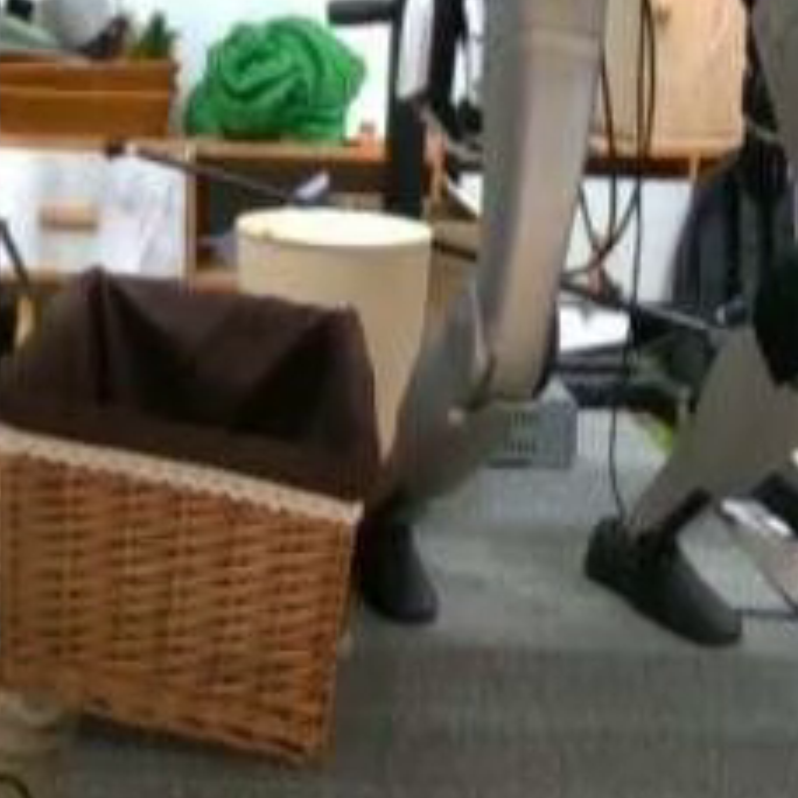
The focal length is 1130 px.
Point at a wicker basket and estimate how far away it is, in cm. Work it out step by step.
Pixel: (176, 593)
Edges: (0, 562), (342, 632)
Size in the image = √((342 − 0)² + (632 − 562)²) = 349 px
Actual size ≈ 28.7 cm
Distance = focal length × actual size ÷ size in the image = 1130 × 28.7 ÷ 349 = 92.9 cm
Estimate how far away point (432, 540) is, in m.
1.390
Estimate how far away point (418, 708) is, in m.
1.054
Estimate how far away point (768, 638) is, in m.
1.187
